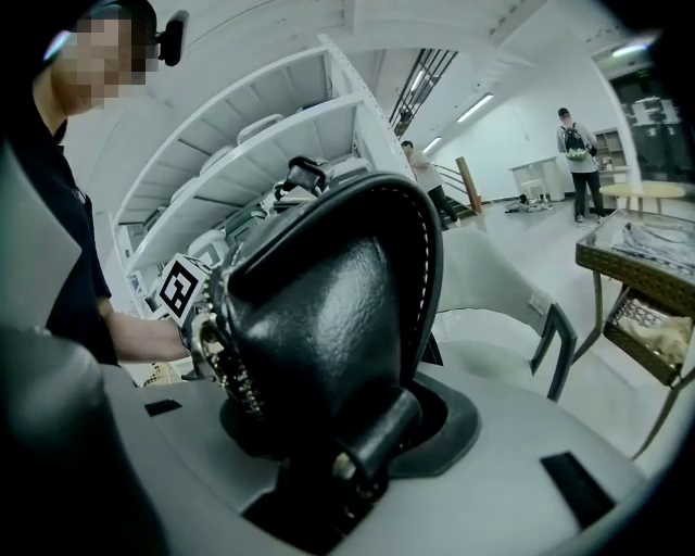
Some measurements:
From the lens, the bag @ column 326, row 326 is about 0.078 meters away.
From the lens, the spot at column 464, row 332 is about 0.507 meters away.
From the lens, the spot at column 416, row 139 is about 3.674 meters away.
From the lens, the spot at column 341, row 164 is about 0.791 meters away.
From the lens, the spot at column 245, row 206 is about 1.118 meters away.
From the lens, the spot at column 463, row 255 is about 0.467 meters away.
